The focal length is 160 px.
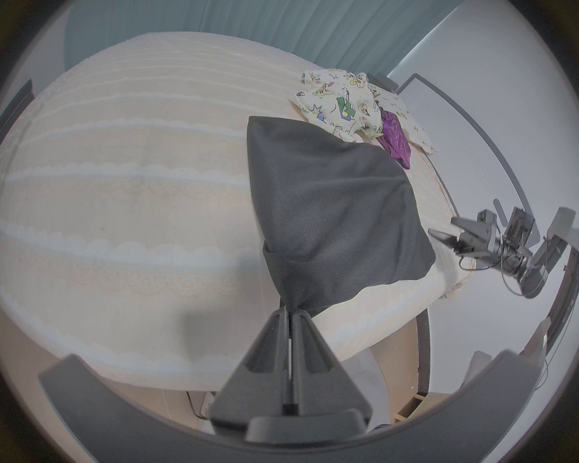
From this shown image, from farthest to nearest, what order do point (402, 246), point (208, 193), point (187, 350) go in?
point (402, 246) → point (208, 193) → point (187, 350)

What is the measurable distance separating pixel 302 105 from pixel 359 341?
1.176ft

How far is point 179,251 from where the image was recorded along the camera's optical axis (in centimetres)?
9.7

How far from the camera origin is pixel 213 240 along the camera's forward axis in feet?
0.36

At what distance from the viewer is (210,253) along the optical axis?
106mm

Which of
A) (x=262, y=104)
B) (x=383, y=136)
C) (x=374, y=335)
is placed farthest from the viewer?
(x=383, y=136)

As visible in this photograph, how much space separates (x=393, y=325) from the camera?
0.560ft

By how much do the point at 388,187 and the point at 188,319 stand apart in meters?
0.28

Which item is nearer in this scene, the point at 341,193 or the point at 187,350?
the point at 187,350

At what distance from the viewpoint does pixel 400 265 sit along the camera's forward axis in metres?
0.17

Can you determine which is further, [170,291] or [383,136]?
[383,136]

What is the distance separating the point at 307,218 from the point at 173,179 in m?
0.12

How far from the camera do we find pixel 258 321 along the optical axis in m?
0.10

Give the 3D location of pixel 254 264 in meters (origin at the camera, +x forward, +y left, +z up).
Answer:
(0.116, 0.026, -0.025)

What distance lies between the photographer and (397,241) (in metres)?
0.18

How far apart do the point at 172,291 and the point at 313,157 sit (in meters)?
0.18

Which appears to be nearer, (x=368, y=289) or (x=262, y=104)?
(x=368, y=289)

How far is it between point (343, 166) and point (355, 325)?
0.587 ft

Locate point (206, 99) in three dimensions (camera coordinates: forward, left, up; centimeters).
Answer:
(17.1, 12.1, 19.5)

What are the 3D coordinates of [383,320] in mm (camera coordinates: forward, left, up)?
(157, -116, -108)

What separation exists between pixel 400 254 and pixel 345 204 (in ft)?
0.35

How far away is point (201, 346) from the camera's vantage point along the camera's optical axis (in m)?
0.08

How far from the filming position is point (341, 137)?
23.5 cm
